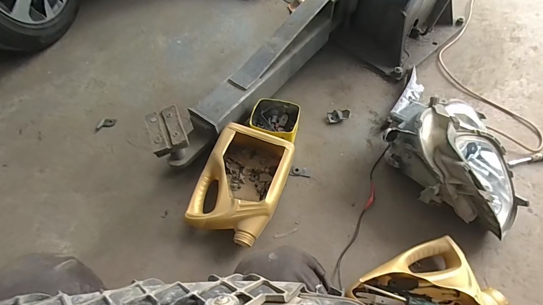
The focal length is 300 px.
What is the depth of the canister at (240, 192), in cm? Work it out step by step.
Edges: (277, 137), (235, 242)
True size ≈ 29.9 cm
Apparent size = √((277 − 235)² + (242 − 137)²) = 113 px
Depth = focal length × true size ÷ apparent size = 300 × 29.9 ÷ 113 = 79.4 cm
